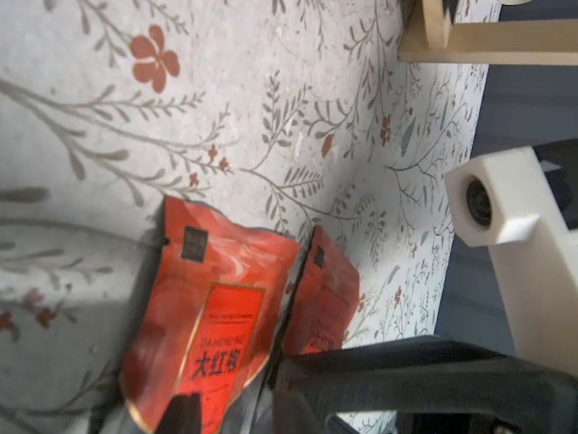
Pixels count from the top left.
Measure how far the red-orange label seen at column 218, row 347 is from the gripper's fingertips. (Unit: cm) 3.2 cm
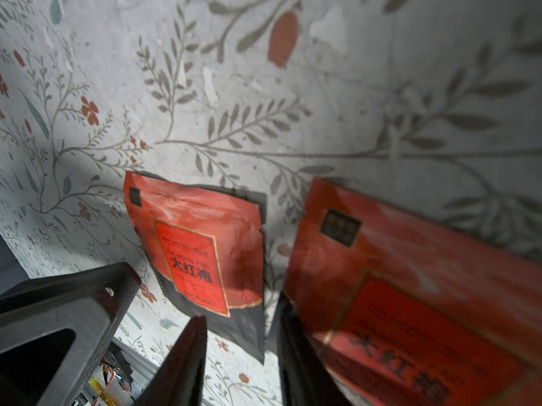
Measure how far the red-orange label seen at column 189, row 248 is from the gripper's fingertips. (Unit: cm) 4.1 cm
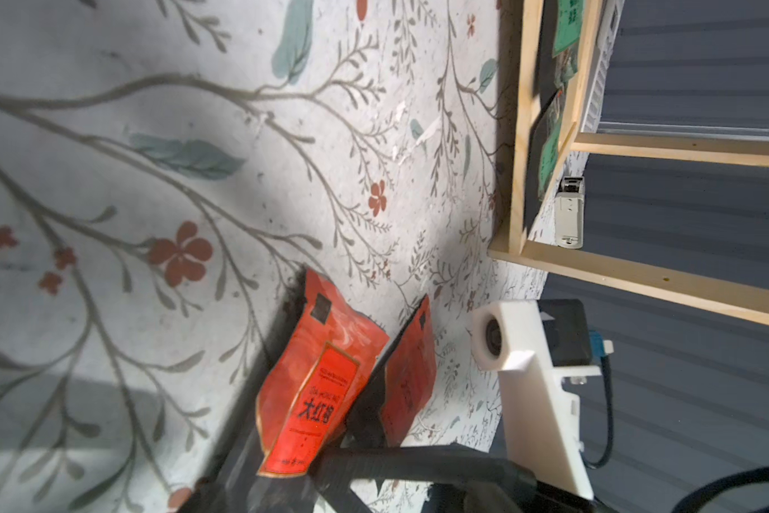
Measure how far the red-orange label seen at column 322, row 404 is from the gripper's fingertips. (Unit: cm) 5.4 cm
